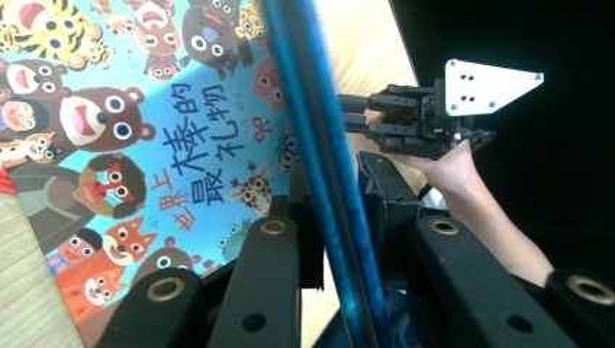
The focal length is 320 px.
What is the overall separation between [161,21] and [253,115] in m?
0.100

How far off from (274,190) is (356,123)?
10.7 centimetres

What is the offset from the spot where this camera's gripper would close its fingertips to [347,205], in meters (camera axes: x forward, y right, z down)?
(-0.047, -0.002, 0.004)

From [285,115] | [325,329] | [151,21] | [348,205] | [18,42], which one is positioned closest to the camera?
[348,205]

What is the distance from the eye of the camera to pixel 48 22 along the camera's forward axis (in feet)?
0.632

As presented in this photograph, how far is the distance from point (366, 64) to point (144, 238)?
34.3cm

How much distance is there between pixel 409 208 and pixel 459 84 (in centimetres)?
24.9

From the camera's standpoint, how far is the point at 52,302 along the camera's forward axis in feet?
0.676

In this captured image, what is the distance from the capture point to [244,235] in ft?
0.907

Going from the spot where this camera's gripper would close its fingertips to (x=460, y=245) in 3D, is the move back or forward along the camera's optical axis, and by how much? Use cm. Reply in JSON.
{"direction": "back", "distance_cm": 4.5}

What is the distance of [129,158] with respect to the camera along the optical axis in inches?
8.65

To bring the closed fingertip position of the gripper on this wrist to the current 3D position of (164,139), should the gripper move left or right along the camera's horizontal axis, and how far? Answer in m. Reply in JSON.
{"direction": "left", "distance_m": 0.117}

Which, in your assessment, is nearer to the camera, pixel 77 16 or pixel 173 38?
pixel 77 16

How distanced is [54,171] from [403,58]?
46.0 cm

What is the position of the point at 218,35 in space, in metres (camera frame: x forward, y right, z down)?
(0.266, -0.075, -0.118)

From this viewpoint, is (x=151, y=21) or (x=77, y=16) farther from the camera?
(x=151, y=21)

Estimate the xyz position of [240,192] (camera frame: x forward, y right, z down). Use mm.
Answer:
(276, -59, 16)

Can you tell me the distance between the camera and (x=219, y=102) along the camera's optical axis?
26.5 cm

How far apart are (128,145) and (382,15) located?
0.392m

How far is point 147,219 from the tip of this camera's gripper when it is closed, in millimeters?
172

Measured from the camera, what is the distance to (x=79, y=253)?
0.199 metres

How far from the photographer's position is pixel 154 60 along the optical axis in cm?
23.2

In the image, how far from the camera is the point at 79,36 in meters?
0.202

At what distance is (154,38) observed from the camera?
0.232 metres

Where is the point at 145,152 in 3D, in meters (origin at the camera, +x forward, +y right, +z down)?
(0.226, -0.117, -0.015)

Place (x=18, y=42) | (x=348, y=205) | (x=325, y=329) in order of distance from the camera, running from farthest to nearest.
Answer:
(x=325, y=329)
(x=18, y=42)
(x=348, y=205)

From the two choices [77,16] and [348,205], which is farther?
[77,16]
